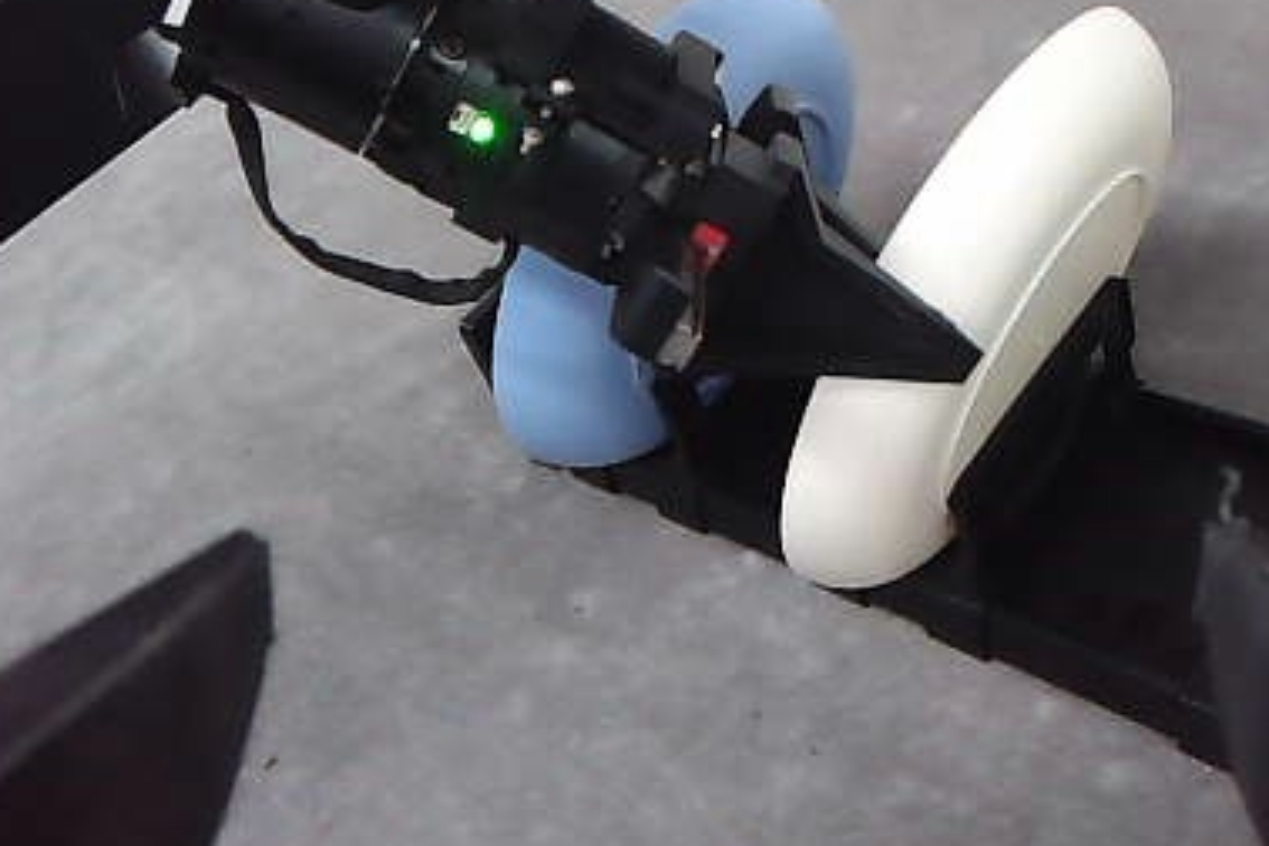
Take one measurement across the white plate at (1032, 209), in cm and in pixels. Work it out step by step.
True size ~ 18.7 cm
Edge pixels: (800, 572), (1147, 34)
Size in pixels = sqrt((1147 - 800)**2 + (572 - 34)**2) = 640 px
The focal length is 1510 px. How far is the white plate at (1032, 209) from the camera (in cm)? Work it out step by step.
Depth = focal length * true size / size in pixels = 1510 * 18.7 / 640 = 44.1 cm
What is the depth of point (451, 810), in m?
0.51
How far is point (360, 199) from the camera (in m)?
0.84
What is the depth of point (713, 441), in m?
0.57
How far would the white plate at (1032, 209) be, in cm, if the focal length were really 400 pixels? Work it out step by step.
Depth = focal length * true size / size in pixels = 400 * 18.7 / 640 = 11.7 cm
